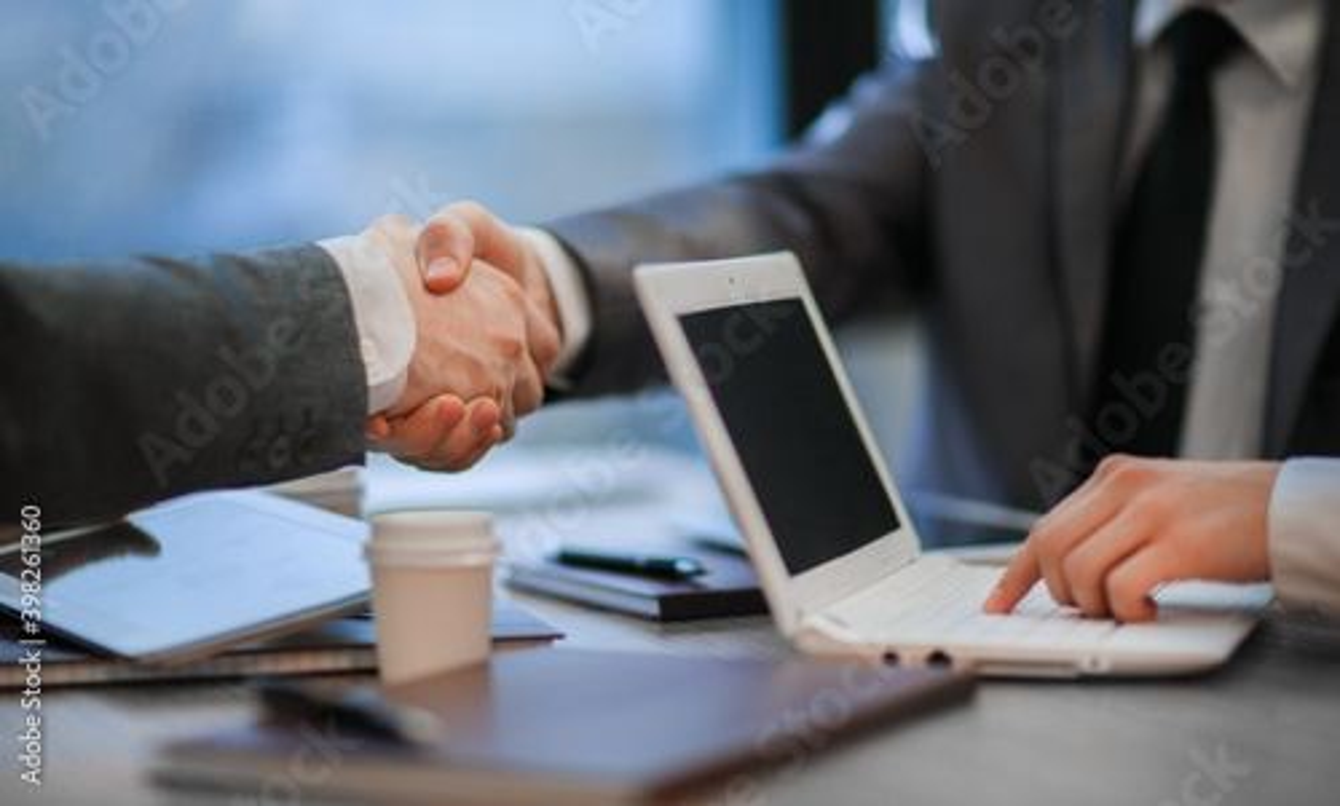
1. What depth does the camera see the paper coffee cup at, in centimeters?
116
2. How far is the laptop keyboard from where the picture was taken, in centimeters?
126
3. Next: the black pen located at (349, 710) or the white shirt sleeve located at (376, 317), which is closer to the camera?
black pen
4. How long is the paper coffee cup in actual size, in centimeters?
8
